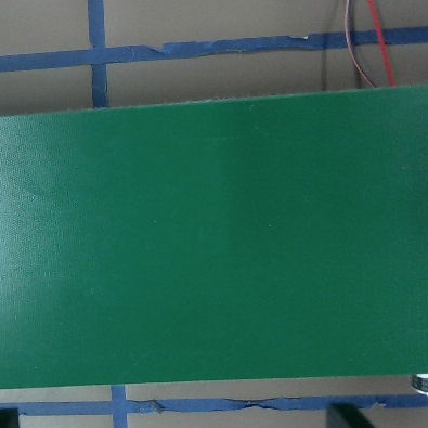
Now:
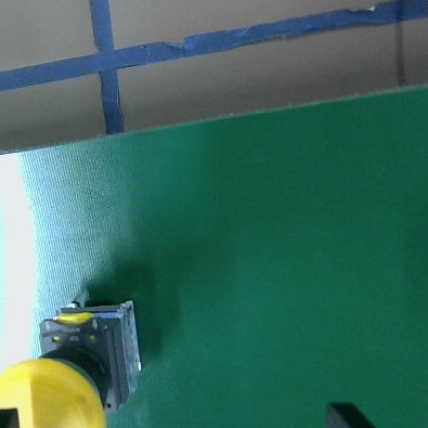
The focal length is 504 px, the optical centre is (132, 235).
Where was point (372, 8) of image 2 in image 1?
[306, 37]
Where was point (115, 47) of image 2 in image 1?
[106, 45]
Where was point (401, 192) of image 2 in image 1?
[322, 166]
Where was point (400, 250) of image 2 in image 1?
[319, 209]
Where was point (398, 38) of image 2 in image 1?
[323, 61]
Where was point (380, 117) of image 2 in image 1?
[310, 111]
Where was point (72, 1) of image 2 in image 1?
[73, 4]
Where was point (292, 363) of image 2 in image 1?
[238, 294]
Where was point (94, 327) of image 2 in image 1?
moved
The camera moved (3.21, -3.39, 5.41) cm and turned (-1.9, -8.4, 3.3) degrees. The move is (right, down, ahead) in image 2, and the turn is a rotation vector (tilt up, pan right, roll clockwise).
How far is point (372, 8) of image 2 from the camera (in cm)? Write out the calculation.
Match in image 1: (306, 37)
Lens distortion: small
With the camera's turn undone = (306, 37) rotated by (1.9, 8.4, -3.3) degrees = (384, -9)
Disparity in y = -9 - 8 = -17 px
Pixels from centre = -9 - 235 = -244 px
Depth = (focal length * move down - pixels from centre * move ahead) / disparity = (504 * (-3.39) - (-244) * 5.41) / (-17) = (-1708.56 - (-1320.04)) / (-17) = -388.52 / (-17) = 22.9 cm
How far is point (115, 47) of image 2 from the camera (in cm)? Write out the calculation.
Match in image 1: (106, 45)
Lens distortion: small
With the camera's turn undone = (106, 45) rotated by (1.9, 8.4, -3.3) degrees = (169, 25)
Disparity in x = 169 - 115 = 54 px
Pixels from centre = 169 - 132 = 37 px
Depth = (focal length * move right - pixels from centre * move ahead) / disparity = (504 * 3.21 - 37 * 5.41) / 54 = (1617.84 - 200.17) / 54 = 1417.67 / 54 = 26.3 cm
